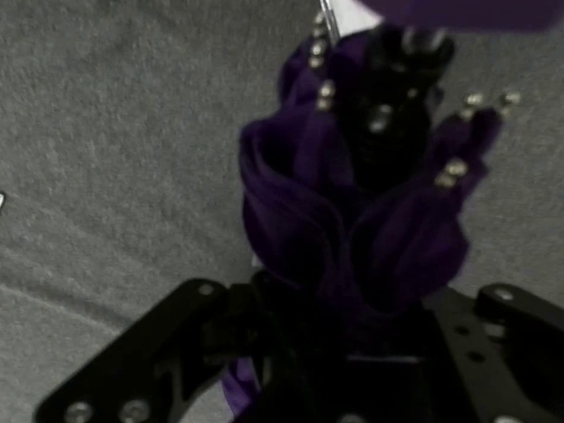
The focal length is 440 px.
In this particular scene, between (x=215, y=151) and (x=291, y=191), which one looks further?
(x=215, y=151)

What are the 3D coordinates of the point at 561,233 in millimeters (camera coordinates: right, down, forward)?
(204, 16, 338)

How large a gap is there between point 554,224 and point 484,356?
28.8cm

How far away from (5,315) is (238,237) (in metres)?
0.20

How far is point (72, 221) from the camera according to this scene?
0.30 m

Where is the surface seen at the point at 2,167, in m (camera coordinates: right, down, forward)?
(-0.186, -0.030, 0.279)

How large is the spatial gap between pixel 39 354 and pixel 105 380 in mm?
345

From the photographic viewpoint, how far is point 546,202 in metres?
0.32

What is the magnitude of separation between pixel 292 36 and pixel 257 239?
164mm

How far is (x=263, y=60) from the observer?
257mm

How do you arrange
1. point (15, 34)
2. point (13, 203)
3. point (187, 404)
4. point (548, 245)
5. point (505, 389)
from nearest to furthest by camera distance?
point (505, 389)
point (187, 404)
point (15, 34)
point (13, 203)
point (548, 245)

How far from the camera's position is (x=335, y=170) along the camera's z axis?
11.9 centimetres

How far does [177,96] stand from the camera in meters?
0.26

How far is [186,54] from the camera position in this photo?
252 mm

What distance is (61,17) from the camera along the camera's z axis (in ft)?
0.78

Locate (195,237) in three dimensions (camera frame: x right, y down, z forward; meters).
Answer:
(-0.064, 0.019, 0.317)

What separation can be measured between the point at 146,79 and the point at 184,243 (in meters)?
0.12

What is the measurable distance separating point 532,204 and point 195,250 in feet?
0.80

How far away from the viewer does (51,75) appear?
0.827ft

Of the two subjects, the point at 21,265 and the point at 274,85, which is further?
the point at 21,265

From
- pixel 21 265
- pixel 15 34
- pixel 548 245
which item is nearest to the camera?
pixel 15 34

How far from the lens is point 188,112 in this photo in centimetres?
26.9
